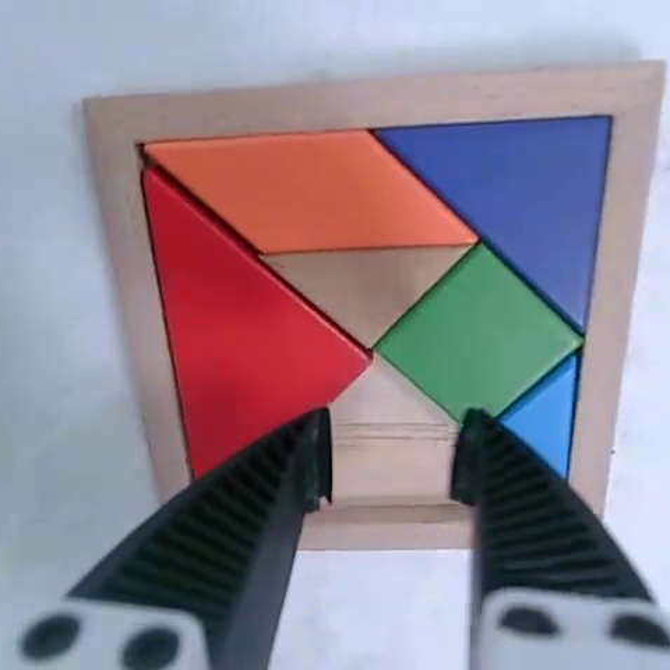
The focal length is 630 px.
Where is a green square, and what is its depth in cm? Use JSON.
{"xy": [476, 342], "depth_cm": 14.7}
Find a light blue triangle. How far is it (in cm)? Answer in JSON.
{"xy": [540, 418], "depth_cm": 15.3}
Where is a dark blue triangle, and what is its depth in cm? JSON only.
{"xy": [522, 180], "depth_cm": 13.3}
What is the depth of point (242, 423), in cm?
16.0
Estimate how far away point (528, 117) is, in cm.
12.9
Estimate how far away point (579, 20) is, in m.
0.129
